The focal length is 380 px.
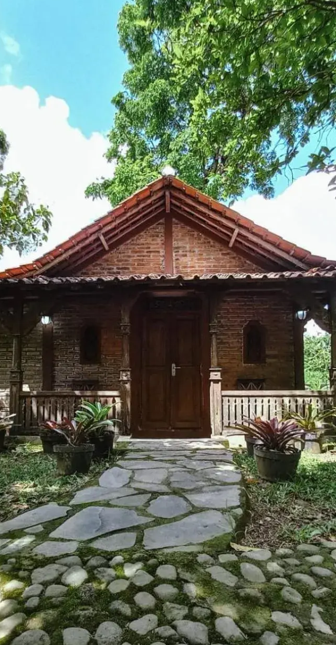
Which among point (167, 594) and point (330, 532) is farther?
point (330, 532)

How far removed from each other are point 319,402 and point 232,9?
5239mm

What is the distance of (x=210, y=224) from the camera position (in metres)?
8.43

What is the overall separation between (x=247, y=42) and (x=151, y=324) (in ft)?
14.8

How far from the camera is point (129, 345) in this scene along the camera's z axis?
7135 mm

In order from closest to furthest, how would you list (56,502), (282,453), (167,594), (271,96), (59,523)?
1. (167,594)
2. (59,523)
3. (56,502)
4. (282,453)
5. (271,96)

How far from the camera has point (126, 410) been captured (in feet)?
20.2

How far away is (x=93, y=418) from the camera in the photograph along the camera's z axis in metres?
4.82

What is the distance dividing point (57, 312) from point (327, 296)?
530cm

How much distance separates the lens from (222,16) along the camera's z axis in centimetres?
431

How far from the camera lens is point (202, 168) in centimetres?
1440

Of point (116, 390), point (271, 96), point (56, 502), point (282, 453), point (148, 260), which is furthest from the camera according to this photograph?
point (148, 260)

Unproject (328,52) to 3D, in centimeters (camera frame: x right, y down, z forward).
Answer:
(165, -276, 426)

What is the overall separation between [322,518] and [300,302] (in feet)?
14.6

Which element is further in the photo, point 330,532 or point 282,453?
point 282,453

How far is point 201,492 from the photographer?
319 cm

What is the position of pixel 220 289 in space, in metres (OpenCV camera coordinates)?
(0.91, -0.54, 6.70)

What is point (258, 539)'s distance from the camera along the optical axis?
244cm

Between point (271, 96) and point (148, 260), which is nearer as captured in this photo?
point (271, 96)

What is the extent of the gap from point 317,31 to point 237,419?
492 cm

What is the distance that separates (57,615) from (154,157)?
1549 cm

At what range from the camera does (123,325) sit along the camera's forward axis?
653 centimetres

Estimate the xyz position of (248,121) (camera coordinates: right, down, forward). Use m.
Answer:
(0.96, -2.39, 4.87)
